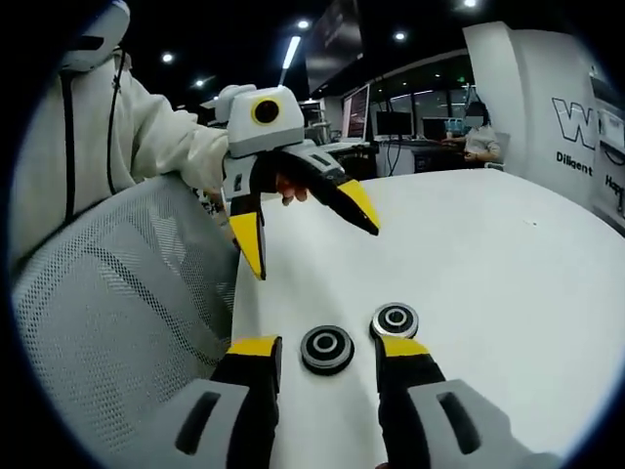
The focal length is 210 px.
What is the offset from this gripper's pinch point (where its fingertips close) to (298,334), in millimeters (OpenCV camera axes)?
(-26, 30, 61)

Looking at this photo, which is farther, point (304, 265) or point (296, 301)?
point (304, 265)

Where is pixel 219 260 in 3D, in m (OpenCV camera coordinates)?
(-0.159, 0.031, 0.297)

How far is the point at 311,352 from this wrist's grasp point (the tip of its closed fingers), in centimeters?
3.9

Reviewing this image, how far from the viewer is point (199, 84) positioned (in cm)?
263.7

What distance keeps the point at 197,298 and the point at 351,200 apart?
0.211m

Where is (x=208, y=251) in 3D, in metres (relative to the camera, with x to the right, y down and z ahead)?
(-0.170, 0.016, 0.281)

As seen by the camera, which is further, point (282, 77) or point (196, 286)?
point (282, 77)

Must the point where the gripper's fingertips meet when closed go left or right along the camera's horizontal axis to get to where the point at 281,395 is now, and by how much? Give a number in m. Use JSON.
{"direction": "left", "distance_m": 0.035}

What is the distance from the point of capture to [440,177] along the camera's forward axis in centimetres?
62.6

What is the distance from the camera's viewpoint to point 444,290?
0.662ft

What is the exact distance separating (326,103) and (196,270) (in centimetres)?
509.6

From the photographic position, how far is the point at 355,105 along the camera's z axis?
2.414 ft

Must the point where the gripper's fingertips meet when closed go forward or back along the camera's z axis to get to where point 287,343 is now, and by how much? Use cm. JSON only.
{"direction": "forward", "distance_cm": 5.3}

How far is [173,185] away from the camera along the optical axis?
0.257 m

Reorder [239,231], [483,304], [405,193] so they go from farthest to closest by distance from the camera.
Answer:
1. [405,193]
2. [483,304]
3. [239,231]

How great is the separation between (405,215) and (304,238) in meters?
0.205

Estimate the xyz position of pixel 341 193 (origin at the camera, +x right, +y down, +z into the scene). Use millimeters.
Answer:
(16, -36, 156)

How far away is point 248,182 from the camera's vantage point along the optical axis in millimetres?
165

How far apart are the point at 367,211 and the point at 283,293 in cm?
15.2

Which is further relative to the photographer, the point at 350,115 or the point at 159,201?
the point at 350,115

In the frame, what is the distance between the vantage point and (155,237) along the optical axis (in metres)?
0.193

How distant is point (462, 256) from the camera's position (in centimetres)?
24.6

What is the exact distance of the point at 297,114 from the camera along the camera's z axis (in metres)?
0.175

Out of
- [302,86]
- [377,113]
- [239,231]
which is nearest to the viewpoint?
[239,231]

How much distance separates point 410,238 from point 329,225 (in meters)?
0.155

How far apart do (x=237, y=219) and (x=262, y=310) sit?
124 millimetres
